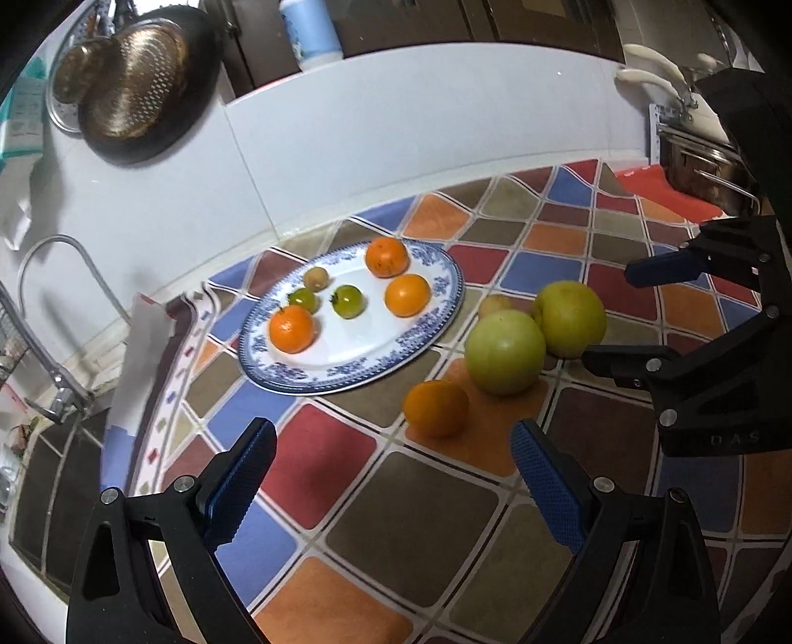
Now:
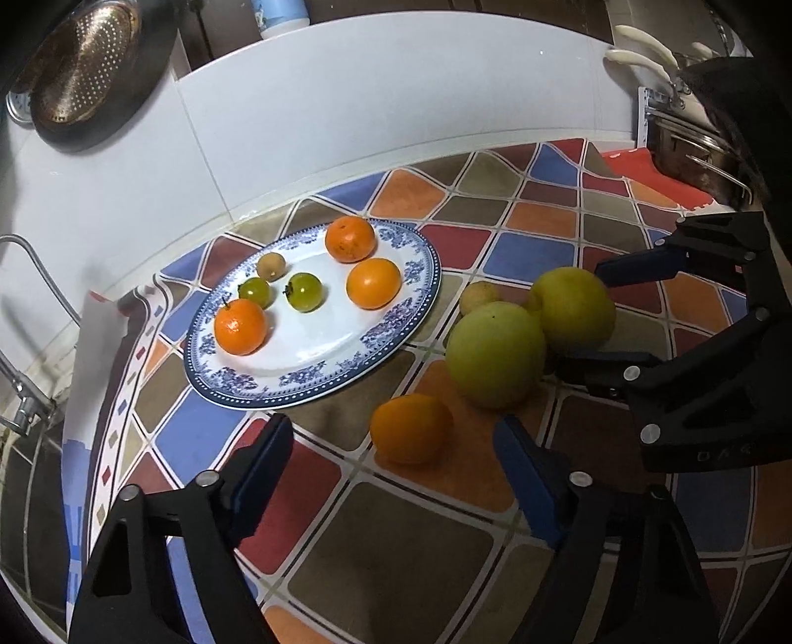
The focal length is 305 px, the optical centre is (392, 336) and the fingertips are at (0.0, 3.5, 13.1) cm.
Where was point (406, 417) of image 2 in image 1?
[431, 399]
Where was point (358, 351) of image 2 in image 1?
[394, 349]
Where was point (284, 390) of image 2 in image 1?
[331, 379]
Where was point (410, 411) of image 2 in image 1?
[435, 395]
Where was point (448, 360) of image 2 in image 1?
[466, 358]
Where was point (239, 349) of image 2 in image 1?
[291, 347]
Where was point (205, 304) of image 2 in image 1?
[255, 310]
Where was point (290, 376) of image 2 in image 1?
[337, 369]
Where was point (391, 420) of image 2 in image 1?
[419, 402]
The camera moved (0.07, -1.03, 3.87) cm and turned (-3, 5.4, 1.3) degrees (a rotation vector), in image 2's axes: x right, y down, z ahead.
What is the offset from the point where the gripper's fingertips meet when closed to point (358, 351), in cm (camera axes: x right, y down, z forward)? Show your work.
In image 1: (394, 349)
Lens distortion: small
Without the rotation = (394, 349) rotated by (3, -5.4, -1.3) degrees = (365, 333)
Disparity in y = 333 - 351 = -18 px
Pixels from centre = 333 - 336 = -3 px
Depth = (focal length · move down - pixels from centre · move ahead) / disparity = (305 · (-1.03) - (-3) · 3.87) / (-18) = (-314.15 - (-11.61)) / (-18) = -302.54 / (-18) = 16.8 cm
Right of the camera = (x - centre x) · depth / focal length = (358 - 392) · 16.8 / 305 = -1.9 cm
Down from the camera = (y - centre y) · depth / focal length = (351 - 336) · 16.8 / 305 = 0.8 cm
From the fingertips = (right, down, depth) - fingertips = (-1.9, 0.8, 16.8) - (0.0, 3.5, 13.1) = (-1.9, -2.7, 3.7) cm
Between the fingers? no
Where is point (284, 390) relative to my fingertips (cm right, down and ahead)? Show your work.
In image 1: (331, 379)
Lens distortion: small
Without the rotation = (331, 379) rotated by (3, -5.4, -1.3) degrees = (302, 365)
Disparity in y = 365 - 390 = -25 px
Pixels from centre = 365 - 336 = 29 px
Depth = (focal length · move down - pixels from centre · move ahead) / disparity = (305 · (-1.03) - 29 · 3.87) / (-25) = (-314.15 - 112.23) / (-25) = -426.38 / (-25) = 17.1 cm
Right of the camera ≈ -6.4 cm
Down from the camera ≈ 3.2 cm
From the fingertips = (right, down, depth) - fingertips = (-6.4, 3.2, 17.1) - (0.0, 3.5, 13.1) = (-6.4, -0.3, 4.0) cm
Between the fingers? no
